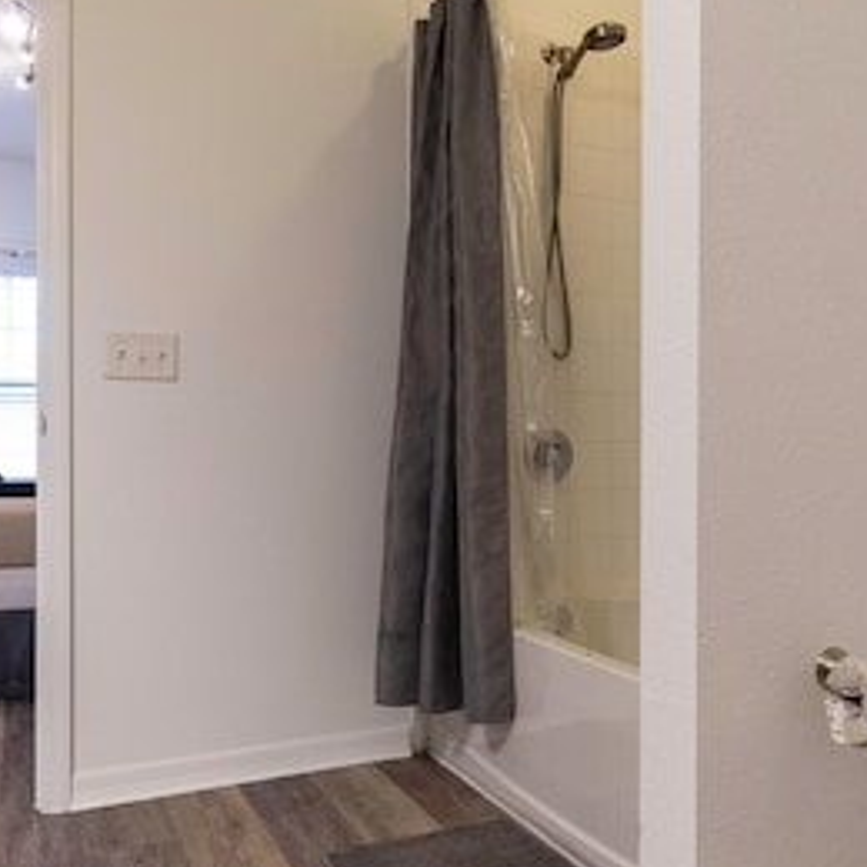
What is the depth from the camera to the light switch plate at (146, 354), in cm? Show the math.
Edge pixels: (103, 355), (179, 358)
Real span across the view ≈ 17.9 cm
Span in the image = sqrt((179 - 103)^2 + (358 - 355)^2) = 76 px
Focal length ≈ 940 px
Depth = focal length * real span / span in the image = 940 * 17.9 / 76 = 221.4 cm
